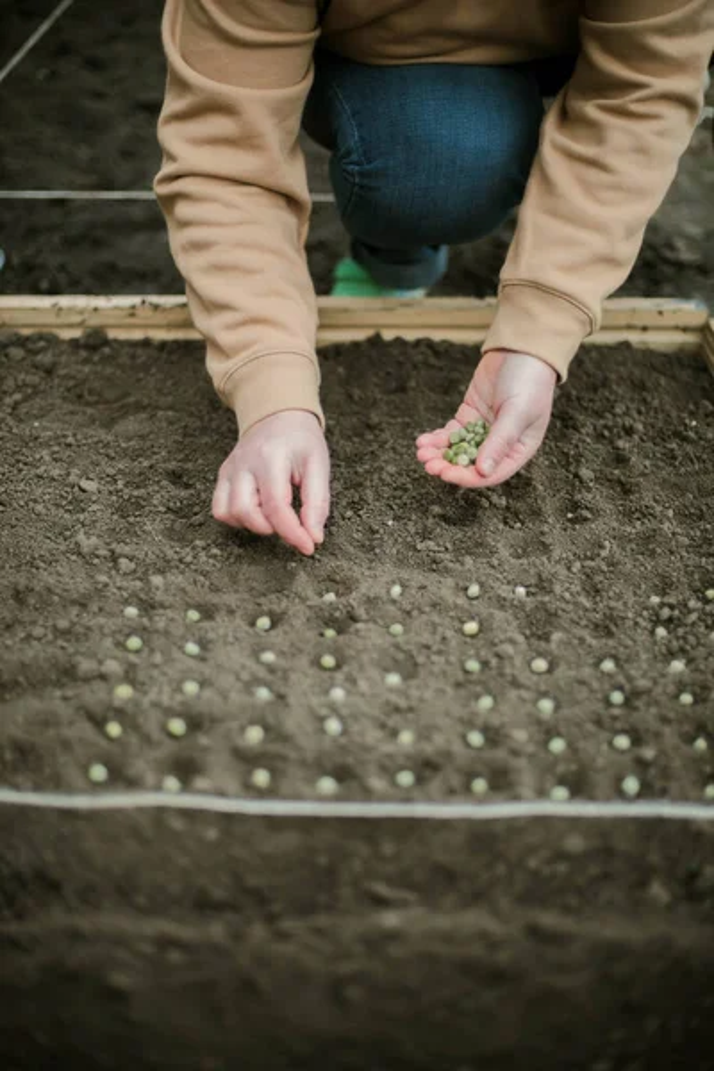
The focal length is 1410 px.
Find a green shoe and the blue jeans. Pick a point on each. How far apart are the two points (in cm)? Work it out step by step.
Green shoe: at (365, 284), depth: about 153.1 cm
Blue jeans: at (425, 152), depth: about 129.6 cm
Difference across the image: about 9.7 cm
Depth difference = 153.1 - 129.6 = 23.5 cm
Total distance = sqrt(difference across the image^2 + depth difference^2) = sqrt(9.7^2 + 23.5^2) = 25.4 cm
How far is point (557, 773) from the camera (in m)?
1.045
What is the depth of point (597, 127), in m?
1.181
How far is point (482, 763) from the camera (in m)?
1.045
